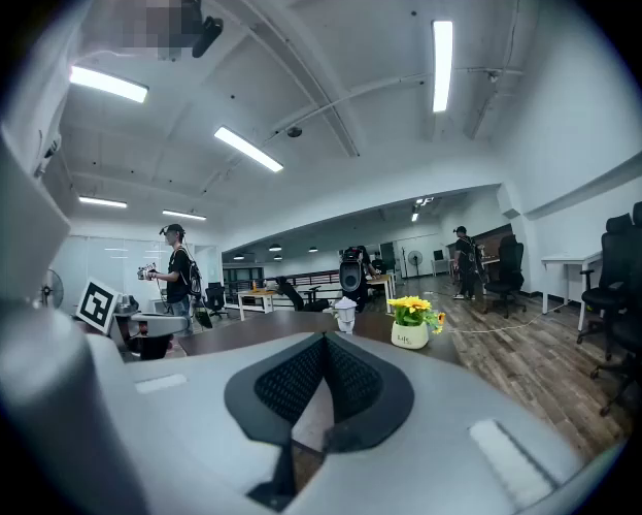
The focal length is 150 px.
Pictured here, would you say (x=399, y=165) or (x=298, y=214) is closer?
(x=399, y=165)

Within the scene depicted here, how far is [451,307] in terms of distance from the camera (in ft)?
7.71

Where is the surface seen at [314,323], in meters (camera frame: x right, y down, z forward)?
(-0.038, 0.391, 0.878)

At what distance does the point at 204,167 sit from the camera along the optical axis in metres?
2.71

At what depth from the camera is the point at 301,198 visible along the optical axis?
359.4cm

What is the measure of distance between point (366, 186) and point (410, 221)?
2566 millimetres

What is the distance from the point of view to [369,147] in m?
2.77

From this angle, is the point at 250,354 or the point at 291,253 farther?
the point at 291,253

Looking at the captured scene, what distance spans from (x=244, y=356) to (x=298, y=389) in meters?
0.04

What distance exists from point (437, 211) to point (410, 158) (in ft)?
8.64

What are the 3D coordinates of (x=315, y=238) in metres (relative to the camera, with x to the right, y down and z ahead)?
(-0.175, -0.628, 5.202)

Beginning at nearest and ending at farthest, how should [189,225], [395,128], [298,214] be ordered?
1. [395,128]
2. [298,214]
3. [189,225]

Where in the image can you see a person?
[179,271]

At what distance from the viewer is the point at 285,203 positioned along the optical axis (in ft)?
12.45

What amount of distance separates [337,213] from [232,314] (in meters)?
4.04

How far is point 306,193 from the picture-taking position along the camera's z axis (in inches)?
138.65

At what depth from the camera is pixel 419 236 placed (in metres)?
4.40

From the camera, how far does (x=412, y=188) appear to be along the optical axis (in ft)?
8.05
